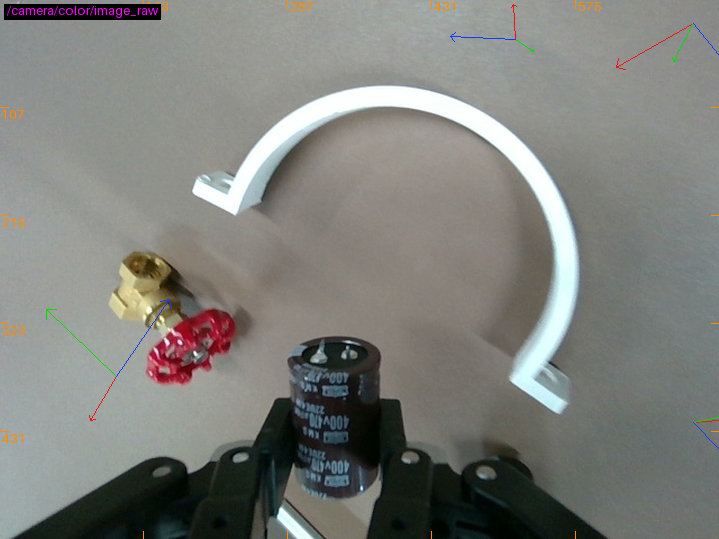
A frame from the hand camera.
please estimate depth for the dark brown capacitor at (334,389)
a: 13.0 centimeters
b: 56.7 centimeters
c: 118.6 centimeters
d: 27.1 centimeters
a
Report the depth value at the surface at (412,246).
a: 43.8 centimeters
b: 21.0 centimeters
b
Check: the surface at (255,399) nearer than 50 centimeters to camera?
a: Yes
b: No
a
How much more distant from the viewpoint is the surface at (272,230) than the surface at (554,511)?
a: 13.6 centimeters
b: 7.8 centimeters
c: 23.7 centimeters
a
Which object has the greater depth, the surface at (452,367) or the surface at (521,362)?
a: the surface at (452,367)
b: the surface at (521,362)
a
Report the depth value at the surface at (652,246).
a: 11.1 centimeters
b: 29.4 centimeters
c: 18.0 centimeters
c
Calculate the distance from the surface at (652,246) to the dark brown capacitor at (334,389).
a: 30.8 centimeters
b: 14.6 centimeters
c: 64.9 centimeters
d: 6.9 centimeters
b
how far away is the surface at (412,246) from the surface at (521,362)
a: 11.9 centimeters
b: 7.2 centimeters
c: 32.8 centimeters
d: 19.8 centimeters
b
